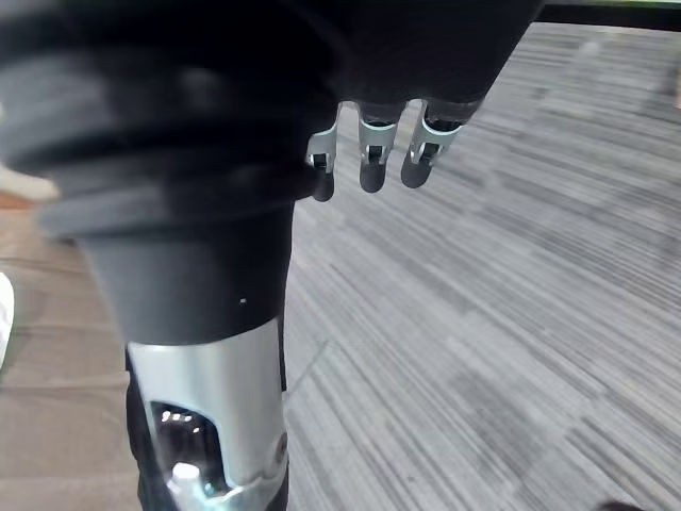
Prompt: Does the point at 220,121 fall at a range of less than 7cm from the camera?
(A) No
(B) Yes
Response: (B) Yes

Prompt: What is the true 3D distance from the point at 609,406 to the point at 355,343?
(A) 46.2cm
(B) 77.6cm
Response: (A) 46.2cm

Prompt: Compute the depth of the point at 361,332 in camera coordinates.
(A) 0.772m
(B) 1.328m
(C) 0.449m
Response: (A) 0.772m

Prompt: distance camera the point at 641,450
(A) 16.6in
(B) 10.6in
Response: (A) 16.6in

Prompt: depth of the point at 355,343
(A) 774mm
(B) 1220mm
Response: (A) 774mm

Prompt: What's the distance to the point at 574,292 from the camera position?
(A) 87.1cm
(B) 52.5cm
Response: (B) 52.5cm

